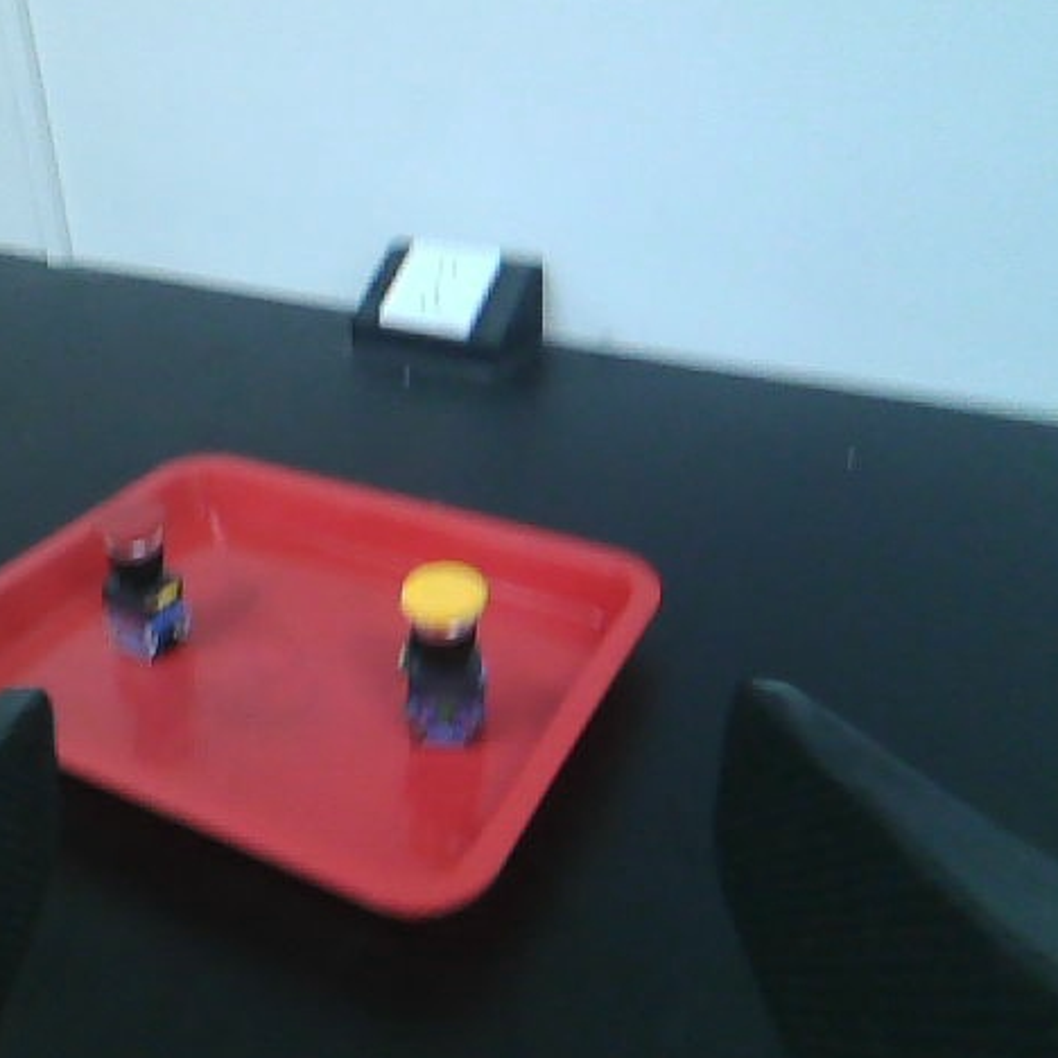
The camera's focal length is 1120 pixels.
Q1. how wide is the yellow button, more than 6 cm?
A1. No

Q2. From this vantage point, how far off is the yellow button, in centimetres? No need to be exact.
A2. 49 cm

